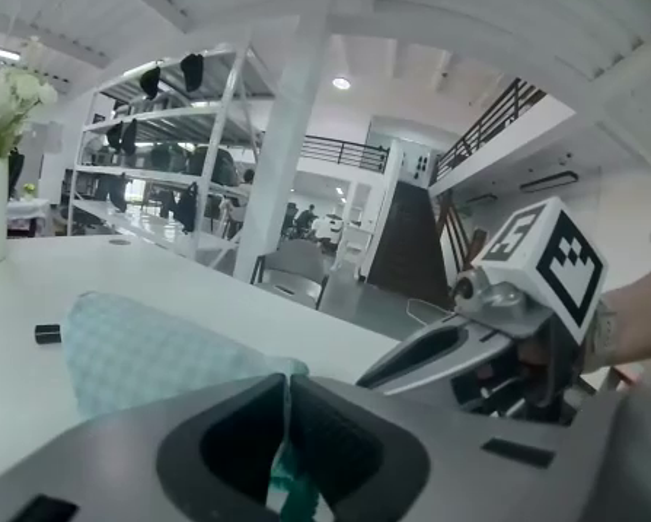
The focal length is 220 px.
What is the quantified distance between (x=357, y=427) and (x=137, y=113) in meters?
2.232

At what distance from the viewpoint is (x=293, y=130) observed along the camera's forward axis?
55.15 inches

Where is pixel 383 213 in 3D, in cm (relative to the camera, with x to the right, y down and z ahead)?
(85.7, -68.9, 321.7)

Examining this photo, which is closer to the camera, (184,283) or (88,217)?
(184,283)

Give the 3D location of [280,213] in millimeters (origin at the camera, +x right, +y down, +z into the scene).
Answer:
(-330, -357, 1600)

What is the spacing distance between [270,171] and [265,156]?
0.116 meters

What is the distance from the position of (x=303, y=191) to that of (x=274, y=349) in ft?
25.273

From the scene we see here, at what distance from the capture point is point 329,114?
6.517 meters

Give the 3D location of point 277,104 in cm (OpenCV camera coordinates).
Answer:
(-30.6, -113.8, 138.2)

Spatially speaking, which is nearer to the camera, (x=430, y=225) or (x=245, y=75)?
(x=245, y=75)

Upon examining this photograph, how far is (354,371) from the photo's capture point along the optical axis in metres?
0.268

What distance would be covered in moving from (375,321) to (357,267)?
4.921ft

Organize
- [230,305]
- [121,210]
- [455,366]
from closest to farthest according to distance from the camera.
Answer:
1. [455,366]
2. [230,305]
3. [121,210]

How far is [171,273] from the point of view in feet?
1.214

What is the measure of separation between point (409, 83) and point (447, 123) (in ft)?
5.357

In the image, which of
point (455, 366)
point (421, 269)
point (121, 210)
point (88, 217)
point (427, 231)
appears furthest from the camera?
point (427, 231)

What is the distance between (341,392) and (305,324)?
0.278 metres

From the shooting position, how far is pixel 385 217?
3231 millimetres

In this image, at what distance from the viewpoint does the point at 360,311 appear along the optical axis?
7.481 feet

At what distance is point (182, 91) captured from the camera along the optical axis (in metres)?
1.374

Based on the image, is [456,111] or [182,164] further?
[456,111]

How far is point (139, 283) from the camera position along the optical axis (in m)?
0.282

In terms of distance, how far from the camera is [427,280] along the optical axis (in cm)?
377.4
